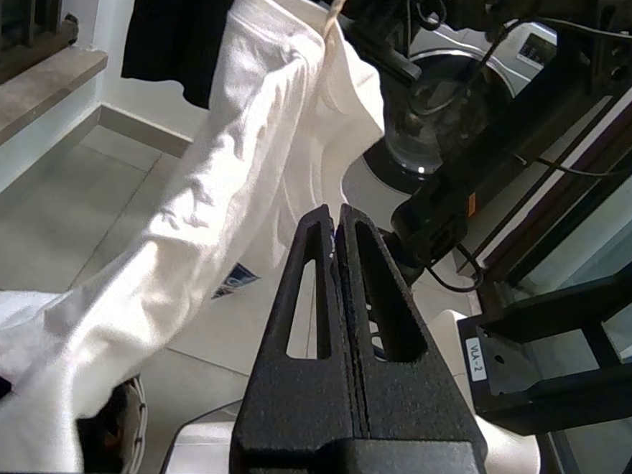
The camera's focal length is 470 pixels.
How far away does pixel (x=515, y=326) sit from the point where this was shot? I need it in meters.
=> I'd estimate 0.394 meters.
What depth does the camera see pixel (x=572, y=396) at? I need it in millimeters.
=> Somewhere near 334 millimeters.
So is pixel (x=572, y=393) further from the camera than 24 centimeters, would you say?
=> Yep.
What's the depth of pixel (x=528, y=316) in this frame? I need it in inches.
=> Looks like 15.4 inches.
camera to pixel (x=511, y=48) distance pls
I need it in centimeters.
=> Its depth is about 112.8 centimeters.
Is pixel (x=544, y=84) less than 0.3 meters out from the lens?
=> Nope.
